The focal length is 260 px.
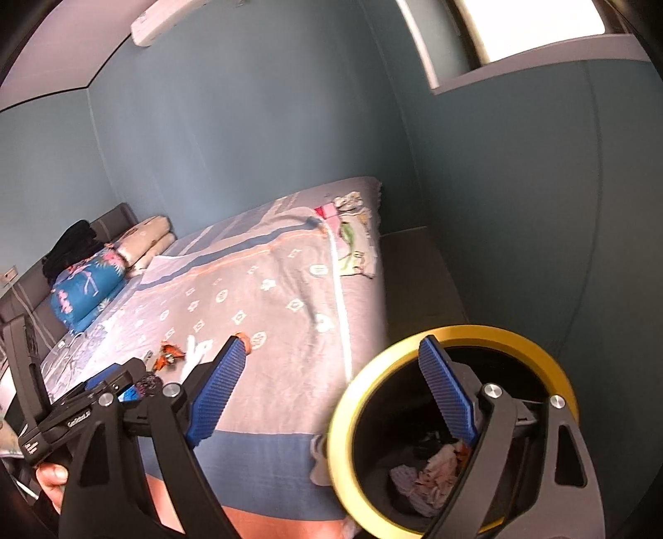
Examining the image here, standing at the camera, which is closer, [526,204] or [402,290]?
[526,204]

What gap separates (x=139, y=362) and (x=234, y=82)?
187.7 centimetres

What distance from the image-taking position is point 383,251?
1.65 m

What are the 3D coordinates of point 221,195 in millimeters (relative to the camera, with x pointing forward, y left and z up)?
(1823, 874, 581)

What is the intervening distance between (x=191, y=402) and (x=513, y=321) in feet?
2.08

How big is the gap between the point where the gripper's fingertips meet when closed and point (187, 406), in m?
0.08

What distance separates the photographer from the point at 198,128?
5.025 ft

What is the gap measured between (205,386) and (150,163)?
8.132 ft

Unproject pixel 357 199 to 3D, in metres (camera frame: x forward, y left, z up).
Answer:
(0.990, -0.098, 0.277)

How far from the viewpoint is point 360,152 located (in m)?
1.54

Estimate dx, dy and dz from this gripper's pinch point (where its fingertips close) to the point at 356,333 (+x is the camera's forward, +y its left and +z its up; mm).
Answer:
(342, -45, -85)

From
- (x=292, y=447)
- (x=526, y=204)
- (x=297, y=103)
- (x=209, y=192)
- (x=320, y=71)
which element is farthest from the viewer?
(x=209, y=192)

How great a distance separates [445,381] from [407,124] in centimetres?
159.8

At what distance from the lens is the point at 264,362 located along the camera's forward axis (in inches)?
17.92

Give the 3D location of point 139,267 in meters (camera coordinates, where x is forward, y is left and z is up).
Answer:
(1.546, 1.483, 0.012)

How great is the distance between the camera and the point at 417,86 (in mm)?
793

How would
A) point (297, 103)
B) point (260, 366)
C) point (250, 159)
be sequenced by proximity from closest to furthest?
1. point (260, 366)
2. point (297, 103)
3. point (250, 159)

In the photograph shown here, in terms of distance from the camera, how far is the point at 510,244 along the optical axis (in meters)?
0.45

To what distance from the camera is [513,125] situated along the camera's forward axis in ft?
0.95

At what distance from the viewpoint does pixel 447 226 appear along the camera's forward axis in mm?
1083

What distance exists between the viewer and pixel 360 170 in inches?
63.32

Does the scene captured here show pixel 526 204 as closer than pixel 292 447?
No

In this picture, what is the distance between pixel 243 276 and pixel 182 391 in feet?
2.36

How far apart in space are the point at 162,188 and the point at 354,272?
2.12m

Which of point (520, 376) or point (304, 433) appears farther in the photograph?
point (304, 433)

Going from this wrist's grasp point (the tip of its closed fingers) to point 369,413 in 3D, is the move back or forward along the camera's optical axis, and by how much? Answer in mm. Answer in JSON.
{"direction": "forward", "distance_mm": 142}

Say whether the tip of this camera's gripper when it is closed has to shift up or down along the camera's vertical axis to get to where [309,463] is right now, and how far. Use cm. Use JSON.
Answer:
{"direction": "down", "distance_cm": 21.6}
